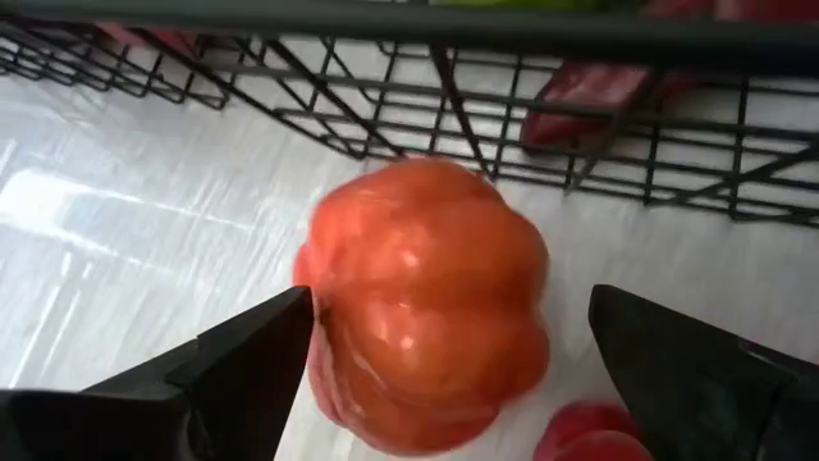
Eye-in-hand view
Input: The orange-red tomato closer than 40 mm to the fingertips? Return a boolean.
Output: true
